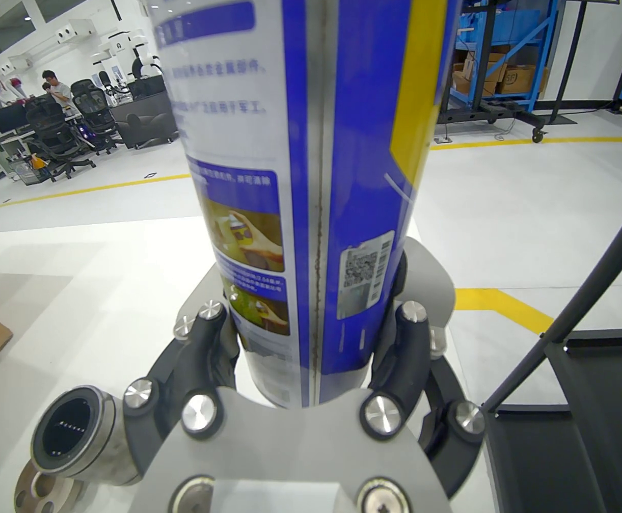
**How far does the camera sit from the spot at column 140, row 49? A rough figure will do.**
330cm

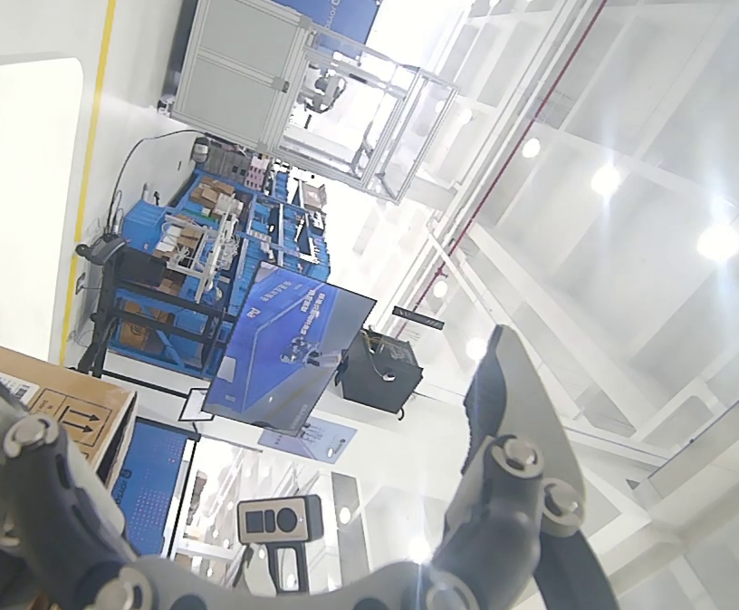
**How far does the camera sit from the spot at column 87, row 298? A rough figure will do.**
264cm

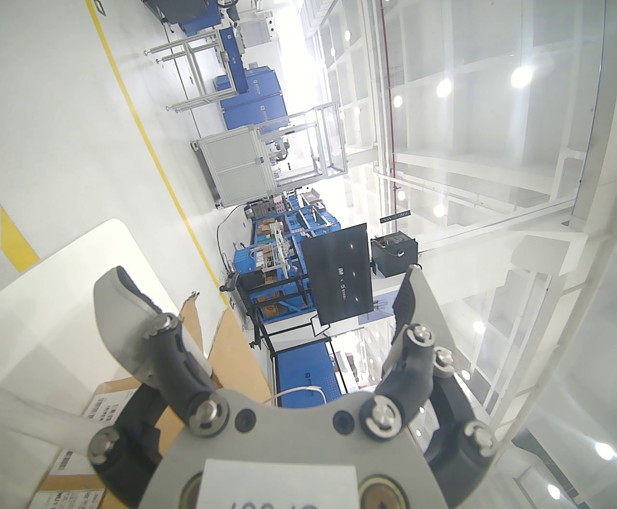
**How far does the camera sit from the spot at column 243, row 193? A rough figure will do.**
334cm

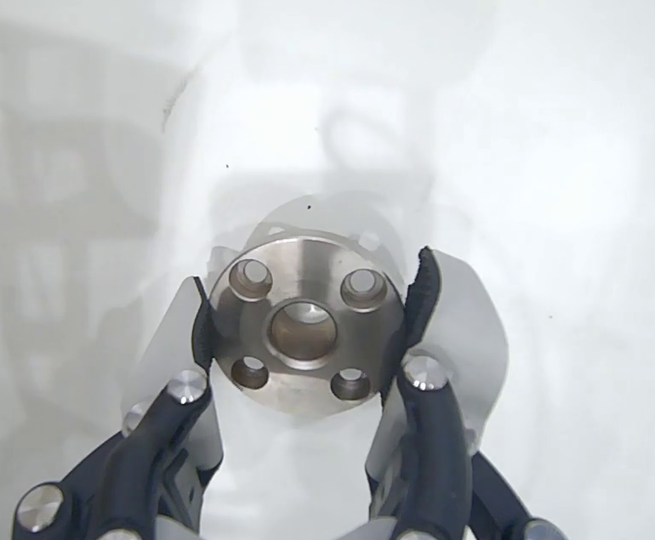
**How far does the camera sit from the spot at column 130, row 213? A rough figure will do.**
13cm

